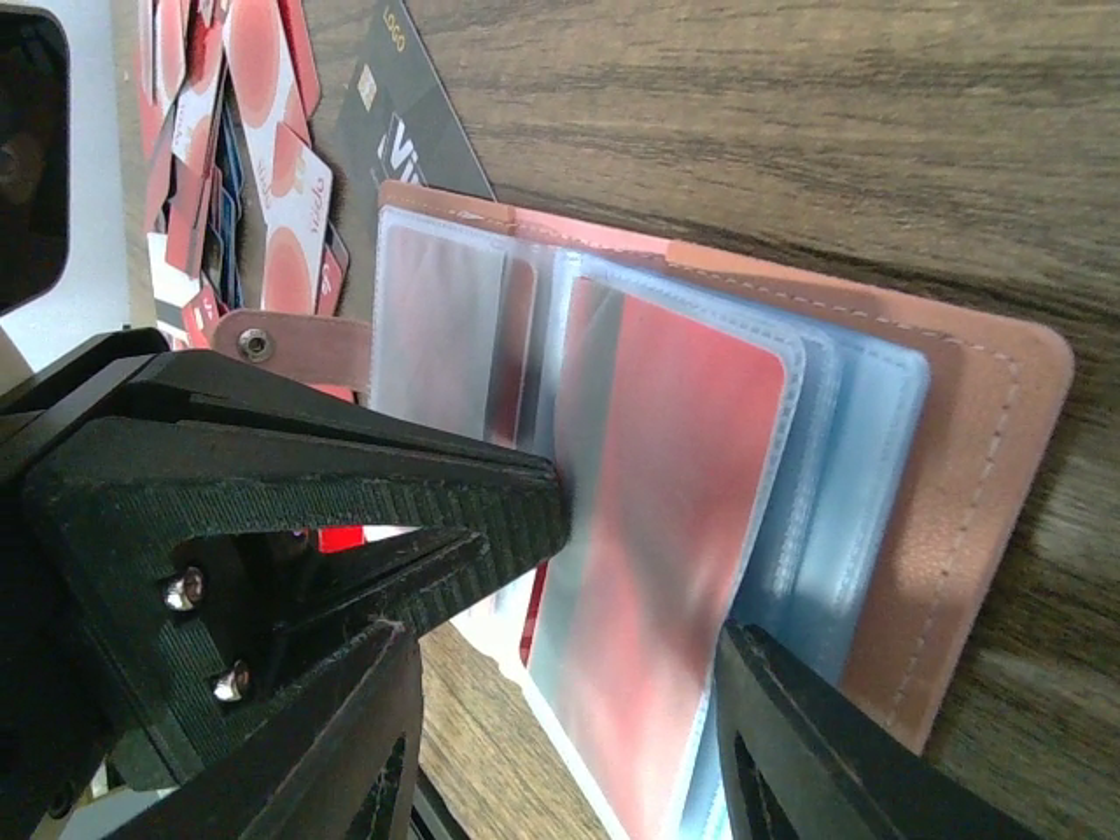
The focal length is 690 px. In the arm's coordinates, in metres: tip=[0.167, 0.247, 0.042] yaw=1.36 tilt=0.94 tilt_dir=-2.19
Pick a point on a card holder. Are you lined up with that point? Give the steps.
Card holder: pixel (945, 455)
Where the gripper would land, going straight down: (674, 627)
Error right in the picture ≈ 0.035 m
Error up in the picture ≈ 0.031 m
Picture right, in the arm's axes = (cos(yaw), sin(yaw)) = (cos(1.36), sin(1.36)) = (0.209, 0.978)
Picture up, in the arm's axes = (-sin(yaw), cos(yaw)) = (-0.978, 0.209)
Move = error right × picture right + error up × picture up = 0.035 × (0.209, 0.978) + 0.031 × (-0.978, 0.209) = (-0.023, 0.041) m
New position = tip + move = (0.167, 0.247) + (-0.023, 0.041) = (0.144, 0.288) m
Length of the move = √((-0.023)² + 0.041²) = 0.047 m
Lined up (within 0.02 m)? 0.047 ≥ 0.02, so no
